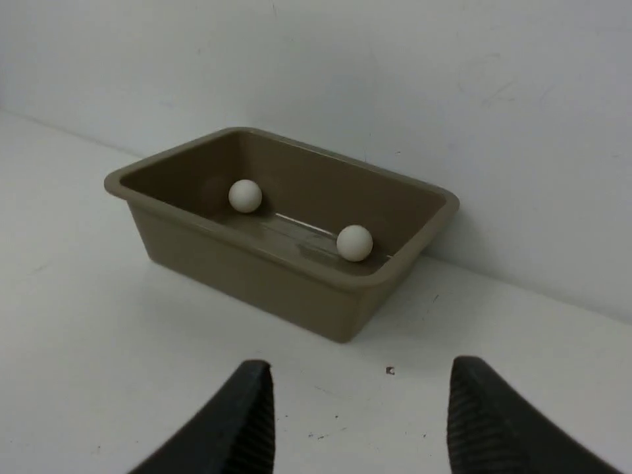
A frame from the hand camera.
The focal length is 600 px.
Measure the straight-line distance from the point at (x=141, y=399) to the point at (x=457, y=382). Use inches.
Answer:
~16.4 inches
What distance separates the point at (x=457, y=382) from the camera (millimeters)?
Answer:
~106 millimeters
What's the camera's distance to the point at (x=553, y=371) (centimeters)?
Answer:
~54.1 centimeters
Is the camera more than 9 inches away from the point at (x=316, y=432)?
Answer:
yes
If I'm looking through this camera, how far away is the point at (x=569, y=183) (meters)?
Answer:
~0.596 meters
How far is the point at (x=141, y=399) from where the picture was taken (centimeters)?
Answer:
~47.6 centimeters
